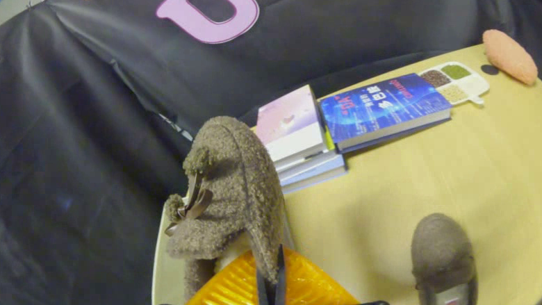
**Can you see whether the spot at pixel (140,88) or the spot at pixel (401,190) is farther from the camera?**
spot at pixel (140,88)

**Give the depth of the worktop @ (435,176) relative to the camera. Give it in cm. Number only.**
32.6

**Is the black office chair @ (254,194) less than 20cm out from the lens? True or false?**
not visible

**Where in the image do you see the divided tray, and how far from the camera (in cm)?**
(458,82), 39.6cm

